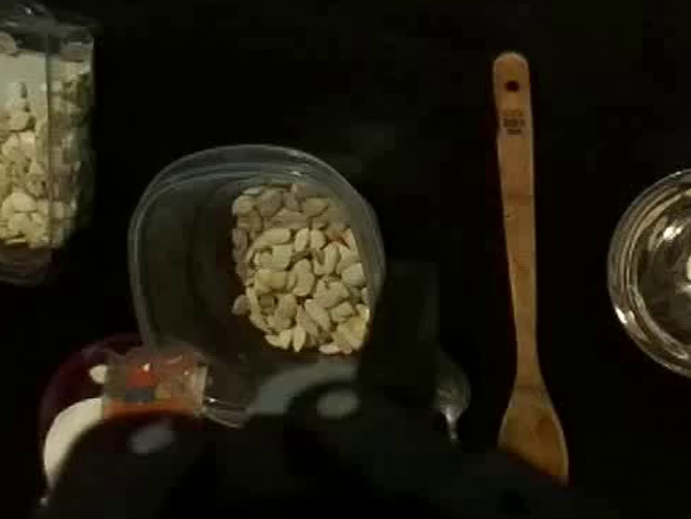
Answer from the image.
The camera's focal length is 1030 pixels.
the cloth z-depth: can't see any cloth
